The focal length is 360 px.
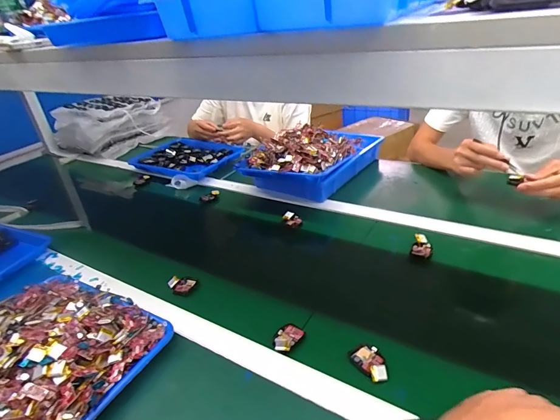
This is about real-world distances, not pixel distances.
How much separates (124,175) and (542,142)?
1.37m

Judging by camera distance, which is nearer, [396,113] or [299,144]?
[299,144]

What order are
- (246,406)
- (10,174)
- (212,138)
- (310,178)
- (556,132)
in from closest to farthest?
(246,406), (310,178), (556,132), (212,138), (10,174)

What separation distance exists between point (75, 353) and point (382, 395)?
408mm

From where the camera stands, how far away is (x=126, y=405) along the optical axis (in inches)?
18.08

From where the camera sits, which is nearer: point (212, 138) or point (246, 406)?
point (246, 406)

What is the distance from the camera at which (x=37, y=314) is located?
0.54 metres

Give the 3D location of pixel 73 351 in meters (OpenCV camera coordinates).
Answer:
(-0.277, 0.189, 0.480)

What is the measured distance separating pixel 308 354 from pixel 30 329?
0.39 meters

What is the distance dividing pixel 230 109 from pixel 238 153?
0.30 metres

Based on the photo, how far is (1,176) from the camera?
1463mm

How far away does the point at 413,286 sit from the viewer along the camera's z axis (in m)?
0.70

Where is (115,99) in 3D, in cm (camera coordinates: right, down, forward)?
(-59.6, -40.0, 129.8)

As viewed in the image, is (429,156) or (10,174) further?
(10,174)

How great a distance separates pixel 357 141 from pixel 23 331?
2.937ft

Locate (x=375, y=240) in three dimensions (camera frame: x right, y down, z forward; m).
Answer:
(0.204, 0.064, 0.764)

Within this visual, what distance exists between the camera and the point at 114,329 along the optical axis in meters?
0.53

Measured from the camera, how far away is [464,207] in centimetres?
86.2

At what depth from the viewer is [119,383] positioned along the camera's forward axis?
1.536 ft

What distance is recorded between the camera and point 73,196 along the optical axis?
5.379ft

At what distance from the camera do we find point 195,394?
0.48m

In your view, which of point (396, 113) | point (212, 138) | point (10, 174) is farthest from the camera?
point (396, 113)

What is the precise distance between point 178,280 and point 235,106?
31.45 inches
